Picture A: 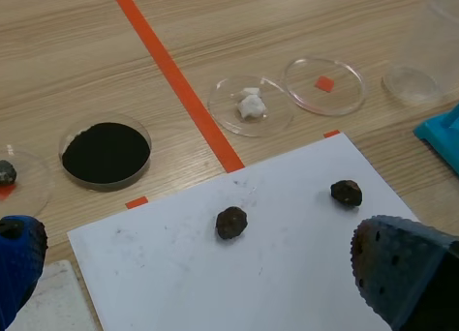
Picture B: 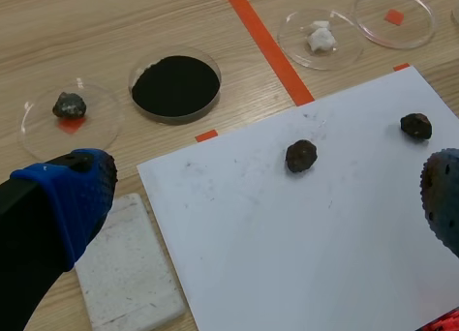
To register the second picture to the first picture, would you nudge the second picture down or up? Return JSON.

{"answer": "down"}

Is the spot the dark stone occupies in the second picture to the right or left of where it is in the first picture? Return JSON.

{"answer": "right"}

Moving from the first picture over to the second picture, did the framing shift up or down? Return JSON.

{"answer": "down"}

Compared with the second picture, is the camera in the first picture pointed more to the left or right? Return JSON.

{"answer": "right"}

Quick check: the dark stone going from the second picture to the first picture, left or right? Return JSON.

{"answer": "left"}

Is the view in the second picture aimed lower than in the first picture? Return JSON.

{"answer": "yes"}

